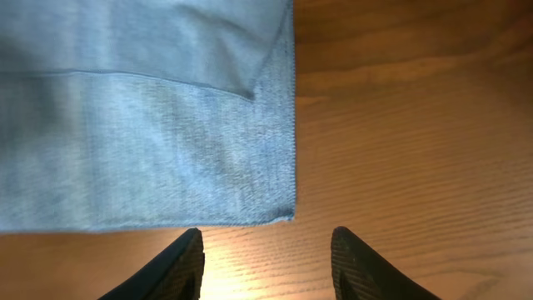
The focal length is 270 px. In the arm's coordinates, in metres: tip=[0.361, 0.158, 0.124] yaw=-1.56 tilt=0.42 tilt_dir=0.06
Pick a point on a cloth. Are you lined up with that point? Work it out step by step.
Cloth: pixel (146, 82)
Going straight down, the gripper lands at: (267, 188)
Gap right in the picture ~ -0.102 m
Gap up in the picture ~ 0.089 m
Picture right, in the arm's axes = (cos(yaw), sin(yaw)) = (cos(-1.56), sin(-1.56)) = (0.011, -1.000)
Picture up, in the arm's axes = (-sin(yaw), cos(yaw)) = (1.000, 0.011)
Move = gap right * picture right + gap up * picture up = -0.102 * (0.011, -1.000) + 0.089 * (1.000, 0.011) = (0.088, 0.103) m
Target = tip + move = (0.361, 0.158) + (0.088, 0.103) = (0.449, 0.261) m
Length of the move = sqrt(0.088**2 + 0.103**2) = 0.135 m
Lined up (within 0.02 m)? 0.135 >= 0.02, so no
